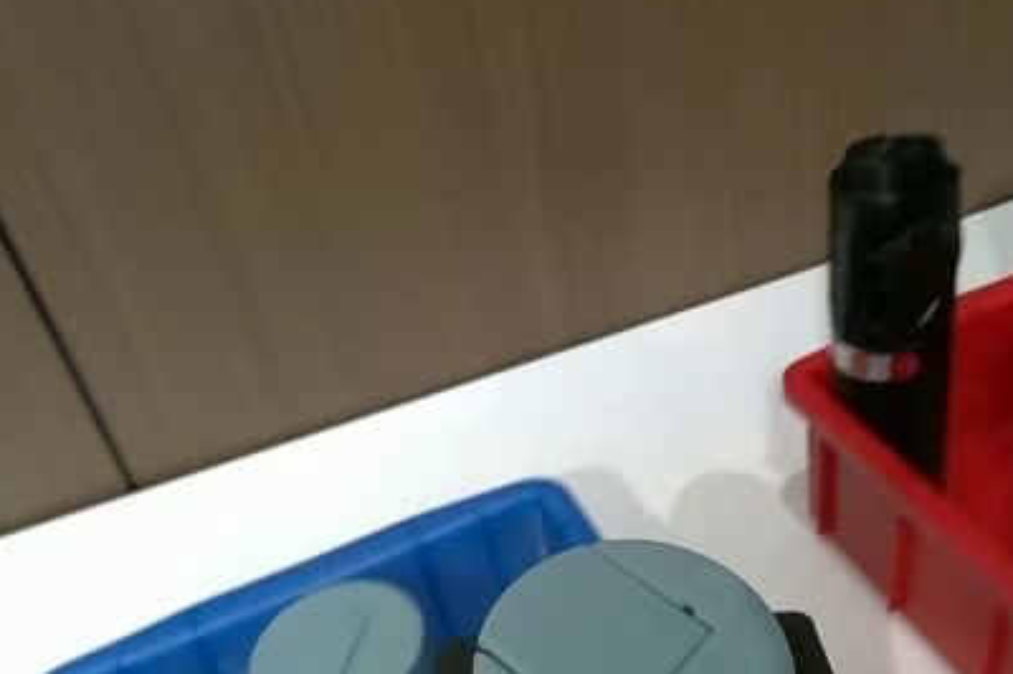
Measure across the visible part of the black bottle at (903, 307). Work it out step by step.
Actual span ≈ 4.0 cm
Edge pixels: (831, 307), (953, 307)
Span in the image = 953 − 831 = 122 px
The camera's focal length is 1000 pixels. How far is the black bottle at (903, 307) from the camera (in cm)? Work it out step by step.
Distance = focal length × actual span / span in the image = 1000 × 4.0 / 122 = 32.8 cm
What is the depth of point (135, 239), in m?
0.433
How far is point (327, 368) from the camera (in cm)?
49.9
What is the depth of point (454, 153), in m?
0.470
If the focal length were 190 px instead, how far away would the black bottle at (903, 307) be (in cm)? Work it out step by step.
Distance = focal length × actual span / span in the image = 190 × 4.0 / 122 = 6.2 cm
